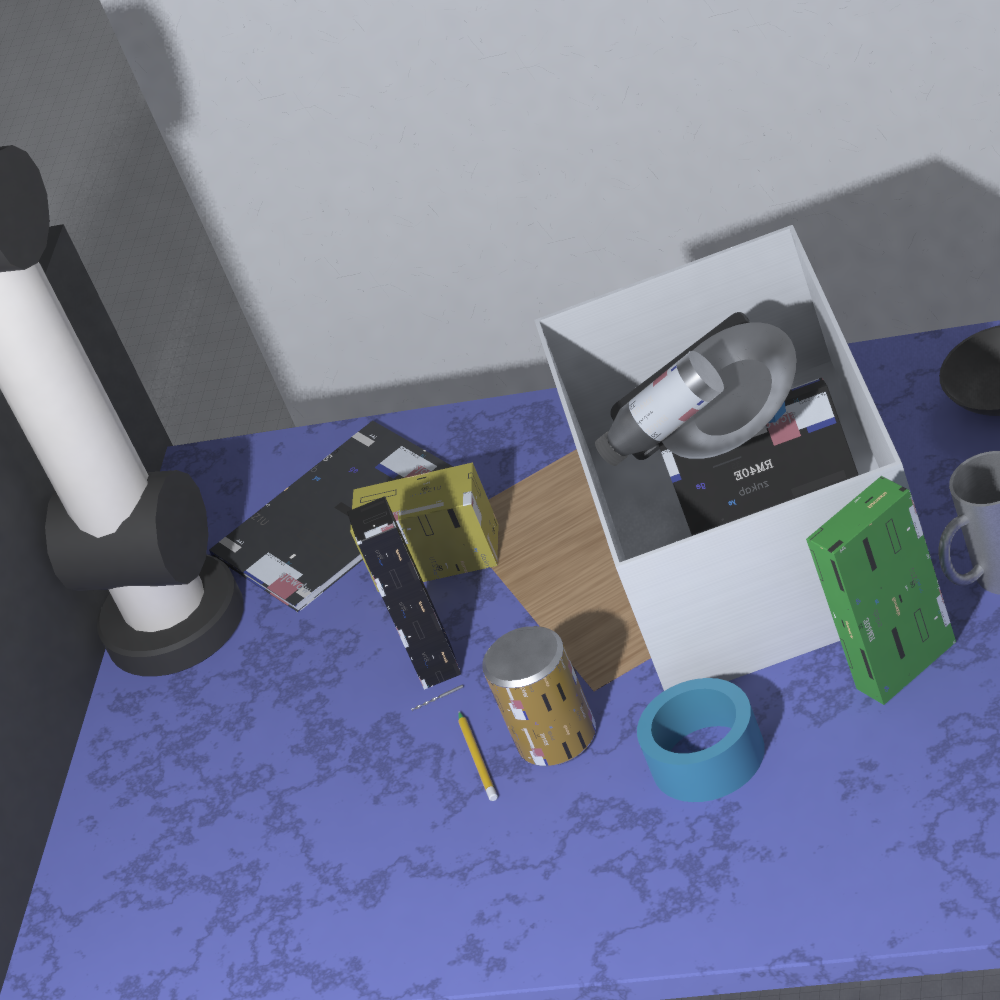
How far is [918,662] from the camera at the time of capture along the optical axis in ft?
9.371

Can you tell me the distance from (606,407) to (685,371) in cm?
23.2

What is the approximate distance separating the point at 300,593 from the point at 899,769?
2.226 ft

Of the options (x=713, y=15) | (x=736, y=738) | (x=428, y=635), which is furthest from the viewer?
(x=713, y=15)

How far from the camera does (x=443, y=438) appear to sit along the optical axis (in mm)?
3313

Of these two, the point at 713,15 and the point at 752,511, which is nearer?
the point at 752,511

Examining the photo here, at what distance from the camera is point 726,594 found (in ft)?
9.407

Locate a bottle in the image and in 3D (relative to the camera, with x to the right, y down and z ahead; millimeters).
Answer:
(661, 408), at (146, -83, 2986)

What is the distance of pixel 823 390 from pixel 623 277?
0.657 meters

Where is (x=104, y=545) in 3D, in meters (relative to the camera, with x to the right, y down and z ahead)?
(-0.371, 0.043, 3.091)

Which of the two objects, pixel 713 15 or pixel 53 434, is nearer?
pixel 53 434

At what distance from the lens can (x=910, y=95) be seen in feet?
11.259

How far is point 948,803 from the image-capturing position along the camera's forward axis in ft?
9.000

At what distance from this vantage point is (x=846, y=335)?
366.4cm

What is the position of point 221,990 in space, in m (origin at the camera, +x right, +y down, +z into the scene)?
(-0.240, 0.423, 2.840)

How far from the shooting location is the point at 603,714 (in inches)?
116.06

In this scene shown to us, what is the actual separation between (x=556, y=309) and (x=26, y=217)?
942 mm

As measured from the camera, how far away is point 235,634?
318.6 cm
